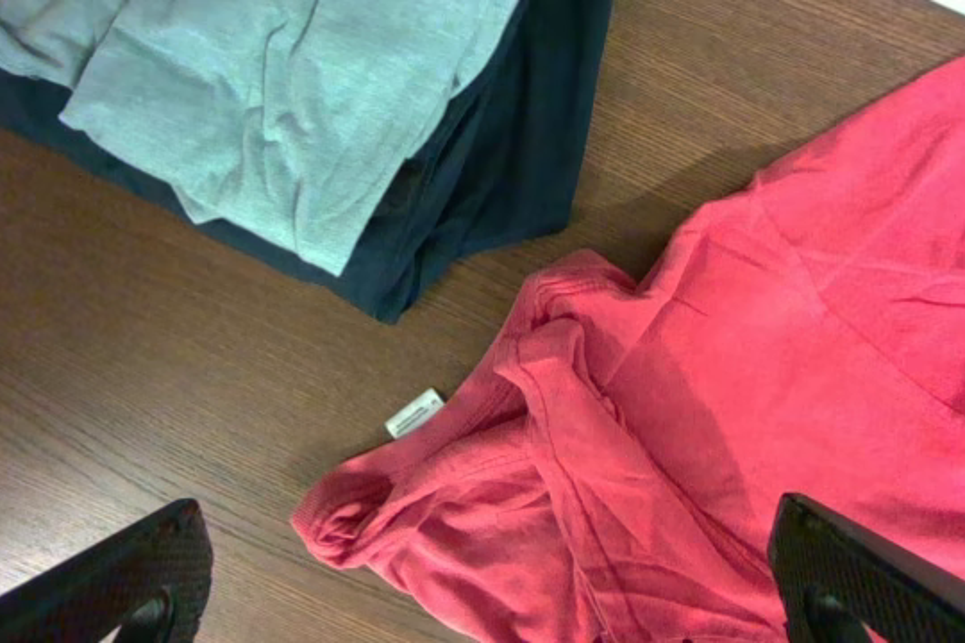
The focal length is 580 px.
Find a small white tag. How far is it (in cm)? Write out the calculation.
Pixel: (427, 402)
Endpoints: (390, 433), (438, 396)
Apparent size = sqrt((438 - 390)^2 + (433 - 396)^2) = 61 px
Real size: about 3.3 cm
Depth = focal length * real size / apparent size = 580 * 3.3 / 61 = 31.4 cm
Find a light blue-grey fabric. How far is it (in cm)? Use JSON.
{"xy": [268, 100], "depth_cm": 23.7}
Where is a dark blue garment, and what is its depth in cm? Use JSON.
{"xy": [479, 195], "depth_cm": 28.5}
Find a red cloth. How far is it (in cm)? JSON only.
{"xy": [824, 359], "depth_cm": 30.1}
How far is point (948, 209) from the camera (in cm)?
29.7
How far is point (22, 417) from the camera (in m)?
0.323
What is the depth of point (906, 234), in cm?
29.9
